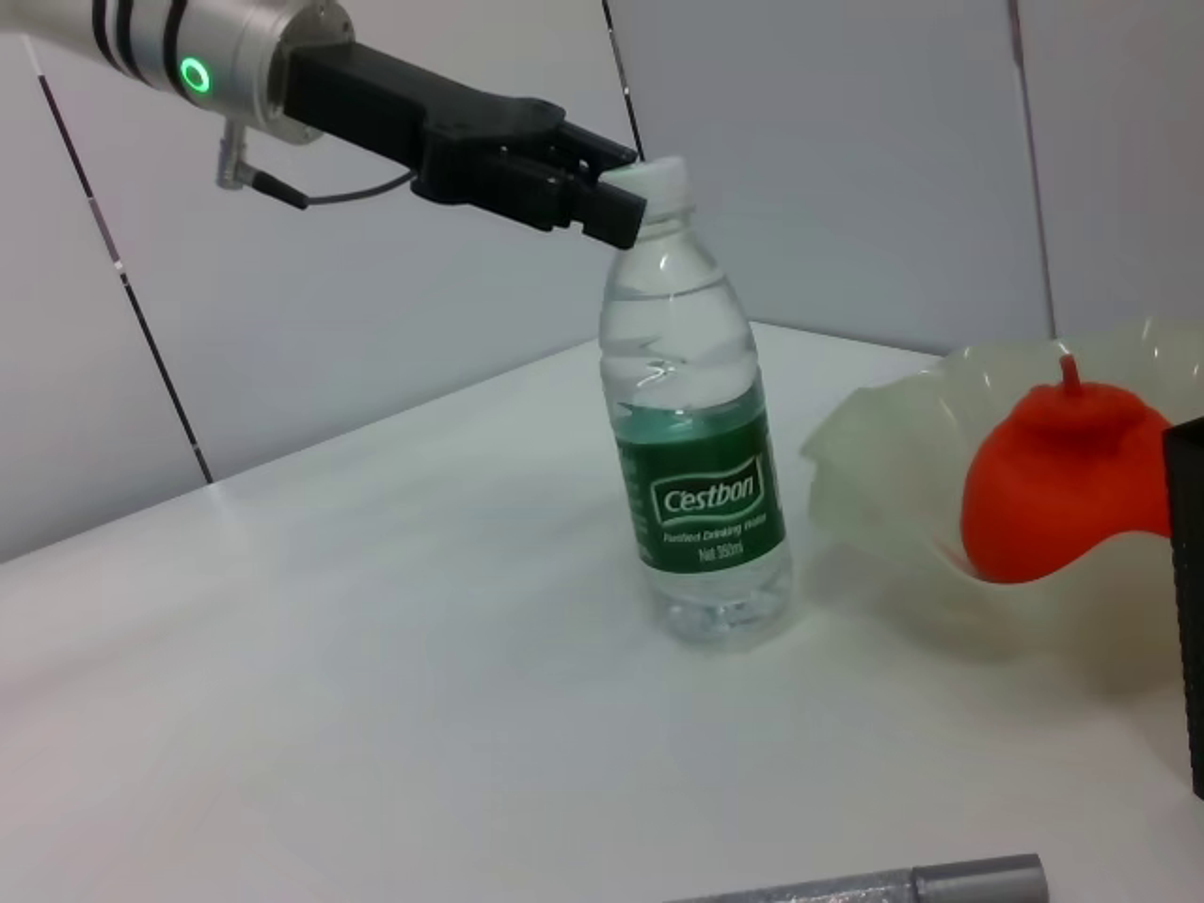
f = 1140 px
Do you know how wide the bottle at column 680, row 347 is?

59 mm

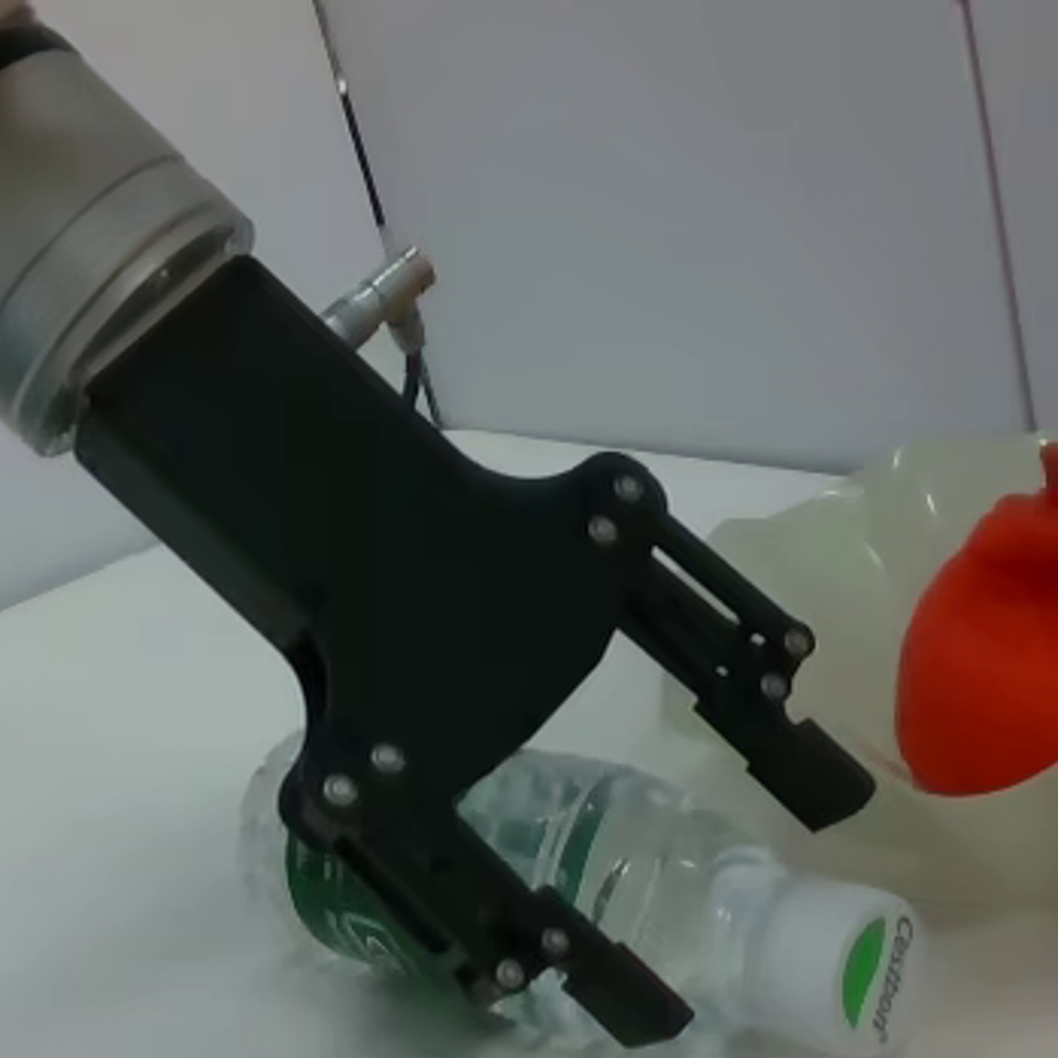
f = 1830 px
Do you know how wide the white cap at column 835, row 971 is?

30 mm

